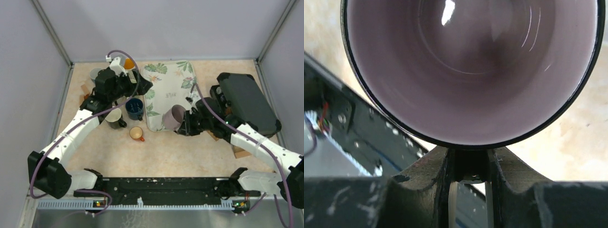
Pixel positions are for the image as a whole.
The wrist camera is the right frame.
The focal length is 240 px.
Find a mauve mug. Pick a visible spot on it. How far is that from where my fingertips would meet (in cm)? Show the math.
Where the fingertips would meet: at (472, 130), depth ≈ 14.9 cm
Mauve mug: at (471, 51), depth ≈ 14.5 cm
Forward = object depth − fingertip depth = 14.5 − 14.9 = -0.4 cm
Right of the fingertips ≈ -0.1 cm
Down from the fingertips ≈ -4.8 cm
Total distance = √(forward² + right² + down²) = √((-0.4)² + (-0.1)² + (-4.8)²) = 4.8 cm
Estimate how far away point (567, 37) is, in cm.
10.2
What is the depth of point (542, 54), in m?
0.118
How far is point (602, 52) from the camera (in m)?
0.229
